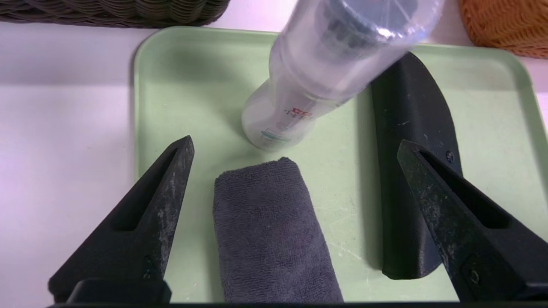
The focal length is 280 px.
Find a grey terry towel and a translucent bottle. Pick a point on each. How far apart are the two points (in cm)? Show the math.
Grey terry towel: pixel (275, 260), depth ≈ 15.7 cm
Translucent bottle: pixel (345, 37), depth ≈ 7.8 cm
Offset in the image plane ≈ 9.5 cm
Depth offset = 15.7 - 7.8 = 7.9 cm
Distance = sqrt(offset in the image plane^2 + depth offset^2) = sqrt(9.5^2 + 7.9^2) = 12.4 cm
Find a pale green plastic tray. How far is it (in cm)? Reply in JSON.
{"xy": [202, 65], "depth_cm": 21.7}
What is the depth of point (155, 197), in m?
0.084
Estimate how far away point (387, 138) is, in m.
0.215
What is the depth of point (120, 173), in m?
0.189
